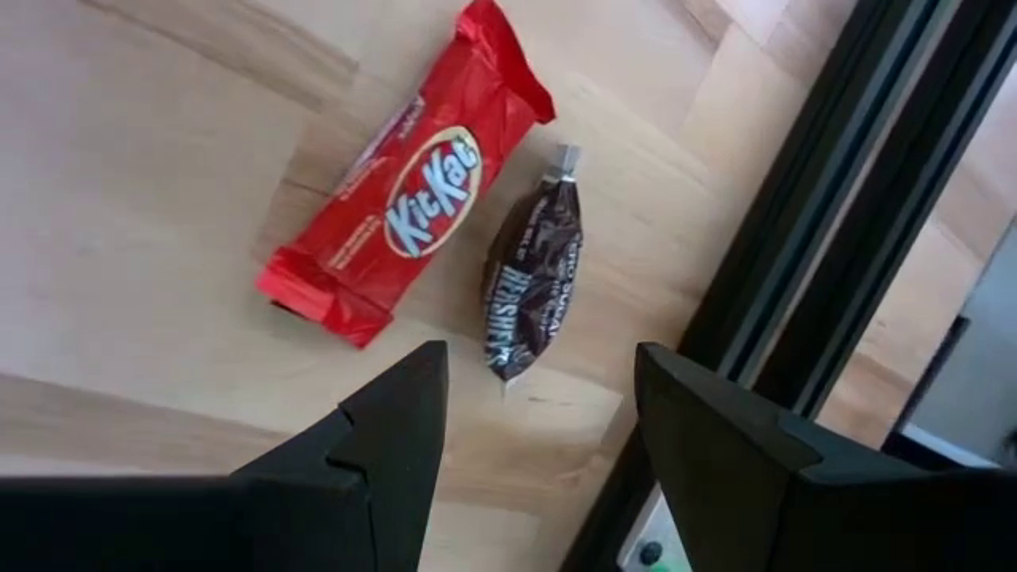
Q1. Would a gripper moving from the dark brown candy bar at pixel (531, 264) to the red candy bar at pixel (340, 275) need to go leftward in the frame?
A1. yes

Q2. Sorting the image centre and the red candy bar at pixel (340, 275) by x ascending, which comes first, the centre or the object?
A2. the object

